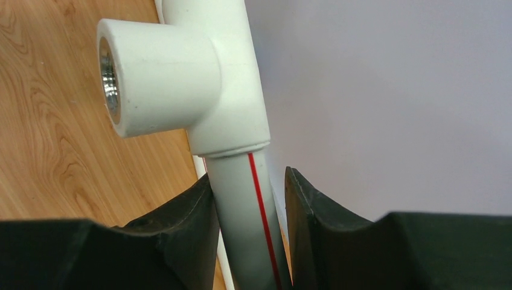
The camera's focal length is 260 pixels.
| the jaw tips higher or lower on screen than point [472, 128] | lower |
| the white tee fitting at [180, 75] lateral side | left |
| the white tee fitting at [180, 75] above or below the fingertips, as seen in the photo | above |
